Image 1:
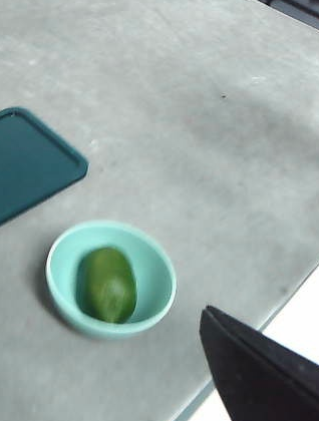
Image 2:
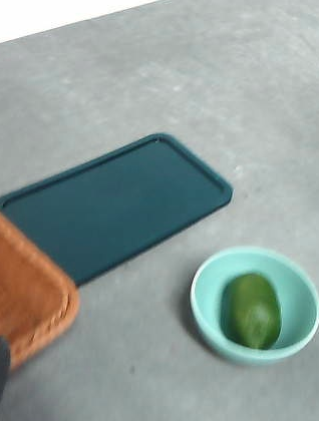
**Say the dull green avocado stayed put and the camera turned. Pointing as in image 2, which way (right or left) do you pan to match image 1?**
right

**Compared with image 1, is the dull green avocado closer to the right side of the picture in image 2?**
yes

